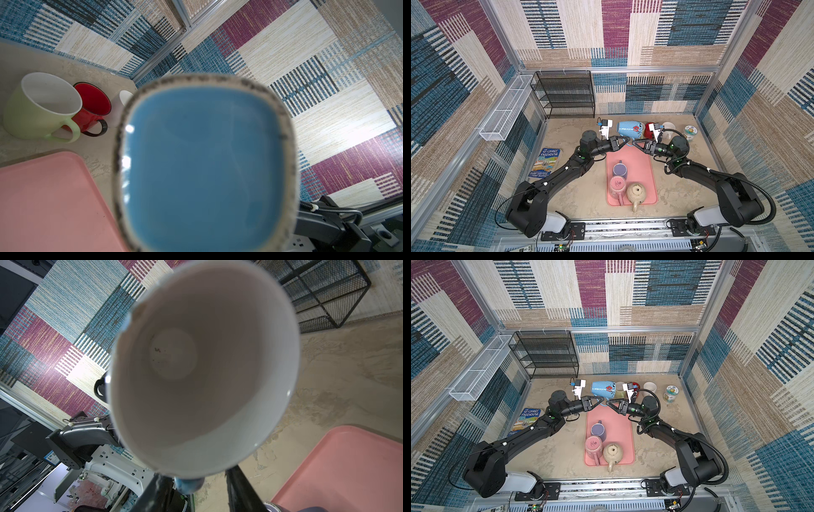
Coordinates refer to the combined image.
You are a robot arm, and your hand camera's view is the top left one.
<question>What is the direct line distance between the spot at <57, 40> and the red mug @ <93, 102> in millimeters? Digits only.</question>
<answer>224</answer>
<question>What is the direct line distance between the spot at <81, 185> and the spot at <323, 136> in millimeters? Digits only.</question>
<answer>814</answer>
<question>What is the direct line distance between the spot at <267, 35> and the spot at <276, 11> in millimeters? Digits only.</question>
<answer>89</answer>
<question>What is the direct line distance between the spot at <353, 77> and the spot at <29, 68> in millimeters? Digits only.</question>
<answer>1005</answer>
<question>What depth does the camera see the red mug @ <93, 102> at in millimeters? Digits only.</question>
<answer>376</answer>
